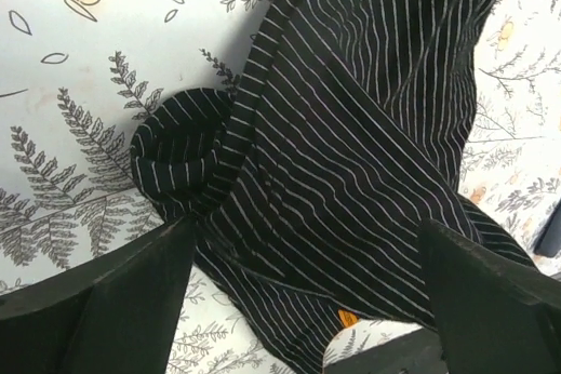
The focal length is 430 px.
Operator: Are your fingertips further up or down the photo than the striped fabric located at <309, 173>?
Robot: down
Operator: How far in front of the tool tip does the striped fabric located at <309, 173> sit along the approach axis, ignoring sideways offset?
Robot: around 2.0 cm
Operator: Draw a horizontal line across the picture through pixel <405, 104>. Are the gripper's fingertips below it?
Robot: yes
